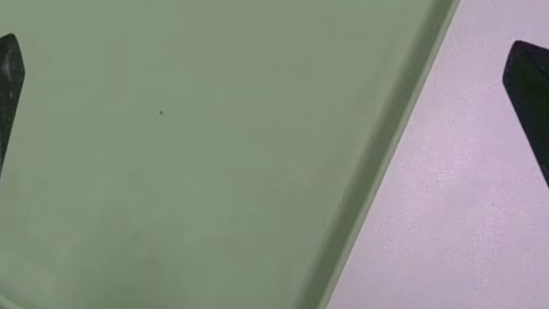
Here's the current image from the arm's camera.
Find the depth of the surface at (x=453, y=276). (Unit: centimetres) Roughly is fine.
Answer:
26 centimetres.
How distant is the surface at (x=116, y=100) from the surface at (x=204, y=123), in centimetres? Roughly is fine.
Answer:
4 centimetres.
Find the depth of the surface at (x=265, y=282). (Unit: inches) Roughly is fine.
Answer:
10 inches.
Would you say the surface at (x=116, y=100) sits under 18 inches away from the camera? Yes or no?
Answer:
Yes.
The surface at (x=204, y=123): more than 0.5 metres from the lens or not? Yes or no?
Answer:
No.
